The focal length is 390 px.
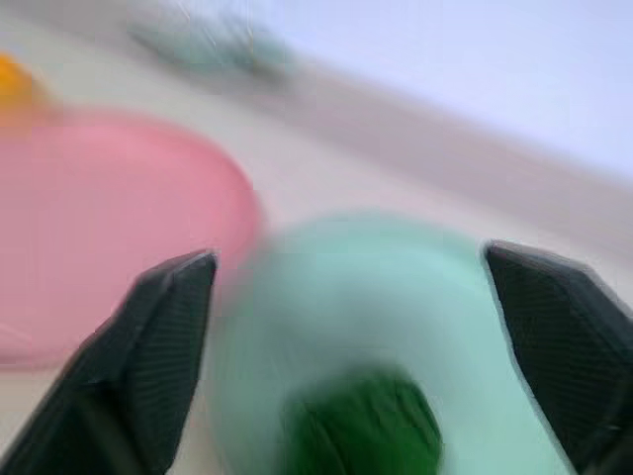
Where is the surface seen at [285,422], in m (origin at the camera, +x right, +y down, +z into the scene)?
(-0.010, 0.074, 0.155)

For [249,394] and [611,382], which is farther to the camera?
[249,394]

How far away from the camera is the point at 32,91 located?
0.31m

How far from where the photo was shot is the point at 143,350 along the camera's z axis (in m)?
0.06

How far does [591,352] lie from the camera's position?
0.06 metres

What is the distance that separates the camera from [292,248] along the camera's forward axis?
0.23 m

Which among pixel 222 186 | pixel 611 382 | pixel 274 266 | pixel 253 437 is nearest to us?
pixel 611 382

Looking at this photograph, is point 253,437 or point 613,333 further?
point 253,437

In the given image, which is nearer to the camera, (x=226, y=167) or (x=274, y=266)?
(x=274, y=266)

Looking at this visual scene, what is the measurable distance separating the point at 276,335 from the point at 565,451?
0.434ft

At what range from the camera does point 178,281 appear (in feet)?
0.25

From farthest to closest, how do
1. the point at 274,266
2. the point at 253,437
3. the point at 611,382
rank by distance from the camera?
the point at 274,266, the point at 253,437, the point at 611,382

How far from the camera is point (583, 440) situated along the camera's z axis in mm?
66

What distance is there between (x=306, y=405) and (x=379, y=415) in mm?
30

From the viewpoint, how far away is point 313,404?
158mm

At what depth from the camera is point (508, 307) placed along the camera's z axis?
90mm

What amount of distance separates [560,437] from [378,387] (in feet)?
0.32

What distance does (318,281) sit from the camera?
0.22 m

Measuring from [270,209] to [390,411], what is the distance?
5.79 inches

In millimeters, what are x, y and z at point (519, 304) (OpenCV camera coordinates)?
(46, 15, 85)

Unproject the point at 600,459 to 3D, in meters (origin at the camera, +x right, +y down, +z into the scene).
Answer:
(0.047, 0.036, 0.063)
